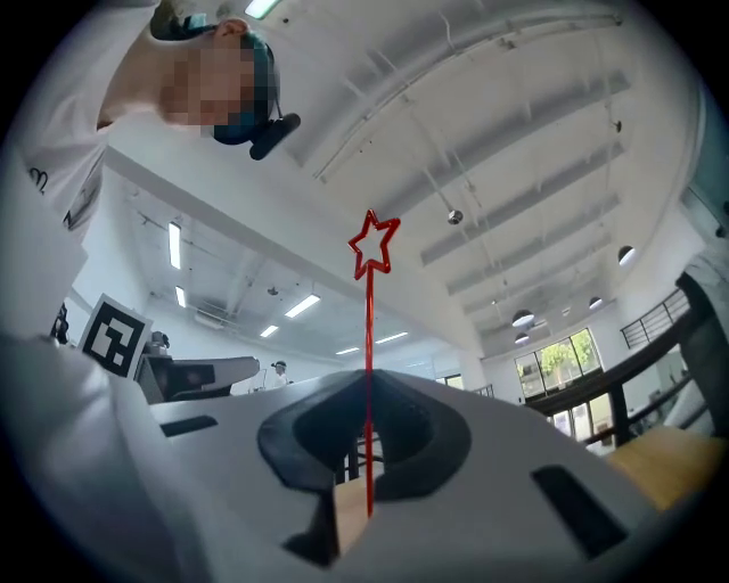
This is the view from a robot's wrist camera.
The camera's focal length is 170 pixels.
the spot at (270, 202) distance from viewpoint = 128 cm
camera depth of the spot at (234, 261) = 328 cm
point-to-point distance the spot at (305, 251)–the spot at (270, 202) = 55 cm
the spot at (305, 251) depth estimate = 138 cm
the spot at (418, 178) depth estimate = 219 cm
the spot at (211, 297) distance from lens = 444 cm
